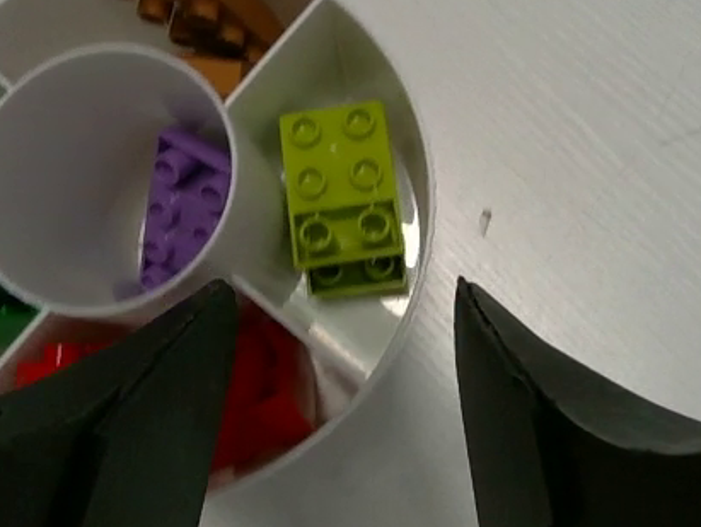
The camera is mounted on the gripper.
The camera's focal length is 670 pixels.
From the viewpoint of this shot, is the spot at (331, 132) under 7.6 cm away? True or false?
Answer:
False
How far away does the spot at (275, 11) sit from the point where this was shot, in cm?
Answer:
19.5 cm
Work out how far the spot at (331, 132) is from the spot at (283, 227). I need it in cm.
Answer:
2.9 cm
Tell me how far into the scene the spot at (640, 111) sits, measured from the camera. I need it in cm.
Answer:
25.7 cm
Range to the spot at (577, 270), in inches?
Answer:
9.9 in
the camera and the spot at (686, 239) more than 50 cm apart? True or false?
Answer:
False
